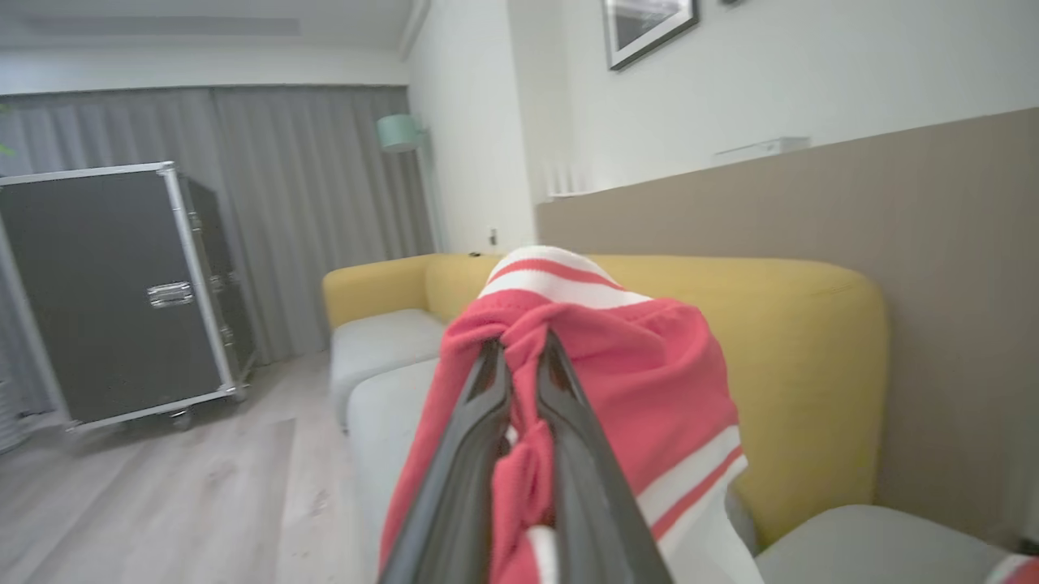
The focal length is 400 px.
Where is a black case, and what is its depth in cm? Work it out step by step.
Position in the image: (105, 292)
Edge pixels: (112, 167), (138, 417)
Size in pixels = √((138 - 112)² + (417 - 167)²) = 251 px
Physical size ≈ 118.8 cm
Distance from the camera = focal length · physical size / size in pixels = 400 · 118.8 / 251 = 189.3 cm
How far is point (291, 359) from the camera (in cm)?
302.2
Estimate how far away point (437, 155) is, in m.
2.943
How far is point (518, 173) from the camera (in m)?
1.884
